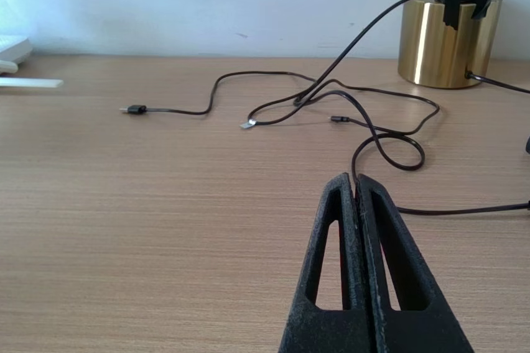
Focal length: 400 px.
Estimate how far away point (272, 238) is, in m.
0.329
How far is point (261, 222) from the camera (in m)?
0.343
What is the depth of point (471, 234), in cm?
33.4
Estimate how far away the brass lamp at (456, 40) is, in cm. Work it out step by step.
Real size: about 12.0 cm
Edge pixels: (400, 36), (491, 43)
Size in the image = sqrt((491 - 400)^2 + (43 - 36)^2) = 91 px
Distance = focal length * real size / size in the image = 400 * 12.0 / 91 = 52.7 cm
